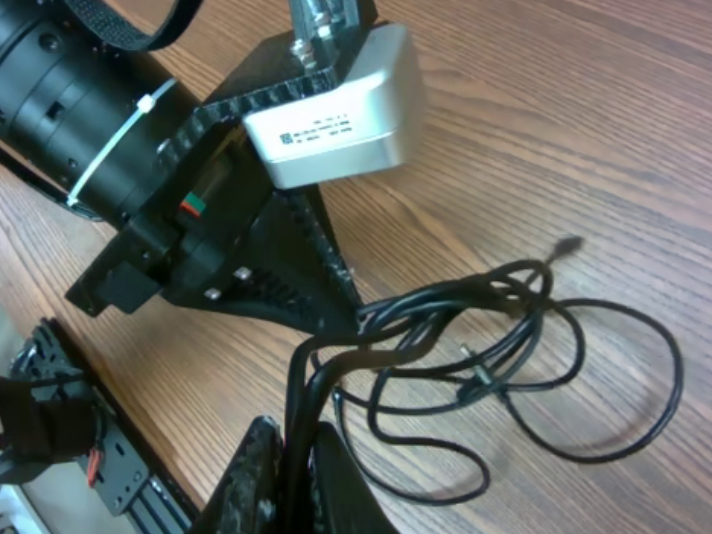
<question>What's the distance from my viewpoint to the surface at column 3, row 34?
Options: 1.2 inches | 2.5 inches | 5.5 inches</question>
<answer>5.5 inches</answer>
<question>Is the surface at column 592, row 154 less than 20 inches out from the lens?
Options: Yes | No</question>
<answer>Yes</answer>
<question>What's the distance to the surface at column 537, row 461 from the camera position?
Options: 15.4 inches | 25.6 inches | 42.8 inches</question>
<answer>15.4 inches</answer>
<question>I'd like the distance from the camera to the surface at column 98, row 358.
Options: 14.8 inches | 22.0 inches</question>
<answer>22.0 inches</answer>
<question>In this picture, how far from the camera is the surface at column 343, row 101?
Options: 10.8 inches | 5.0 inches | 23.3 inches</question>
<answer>5.0 inches</answer>
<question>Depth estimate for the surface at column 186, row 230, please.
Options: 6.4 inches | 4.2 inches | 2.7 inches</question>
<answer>6.4 inches</answer>
